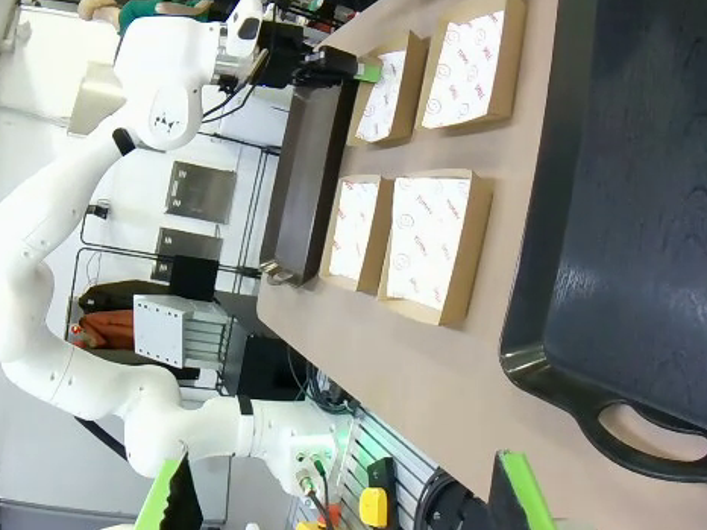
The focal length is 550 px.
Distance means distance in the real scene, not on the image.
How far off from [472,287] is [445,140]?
0.588 feet

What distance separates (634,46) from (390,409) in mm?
434

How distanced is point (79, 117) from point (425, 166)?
13.032ft

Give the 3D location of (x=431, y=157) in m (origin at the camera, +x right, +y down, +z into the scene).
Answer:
(0.088, -0.122, 0.609)

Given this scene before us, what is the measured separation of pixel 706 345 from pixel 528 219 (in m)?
0.17

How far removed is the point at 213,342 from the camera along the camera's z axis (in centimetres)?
205.0

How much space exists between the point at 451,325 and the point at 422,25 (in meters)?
0.41

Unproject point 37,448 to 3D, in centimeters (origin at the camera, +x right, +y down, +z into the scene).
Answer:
(-252.5, 142.1, 371.4)

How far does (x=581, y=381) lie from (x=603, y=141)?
0.572 feet

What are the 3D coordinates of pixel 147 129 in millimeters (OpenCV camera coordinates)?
(-261, -178, 662)

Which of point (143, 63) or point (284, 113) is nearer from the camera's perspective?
point (143, 63)

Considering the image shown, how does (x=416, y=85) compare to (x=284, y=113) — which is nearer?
(x=416, y=85)

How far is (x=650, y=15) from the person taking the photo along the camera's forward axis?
0.34 m

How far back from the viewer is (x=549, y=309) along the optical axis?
396 millimetres

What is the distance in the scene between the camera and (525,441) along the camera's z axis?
0.40 metres

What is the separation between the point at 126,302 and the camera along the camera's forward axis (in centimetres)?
397.6

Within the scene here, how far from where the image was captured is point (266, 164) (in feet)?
14.76

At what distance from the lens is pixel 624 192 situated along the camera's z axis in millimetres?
349

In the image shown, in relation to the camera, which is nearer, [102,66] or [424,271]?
[424,271]

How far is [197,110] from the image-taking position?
26.63 inches

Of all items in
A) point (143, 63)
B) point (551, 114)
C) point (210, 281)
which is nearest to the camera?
point (551, 114)

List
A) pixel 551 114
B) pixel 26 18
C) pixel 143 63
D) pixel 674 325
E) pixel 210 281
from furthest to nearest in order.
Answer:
1. pixel 26 18
2. pixel 210 281
3. pixel 143 63
4. pixel 551 114
5. pixel 674 325

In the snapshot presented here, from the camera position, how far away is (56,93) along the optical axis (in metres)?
3.69
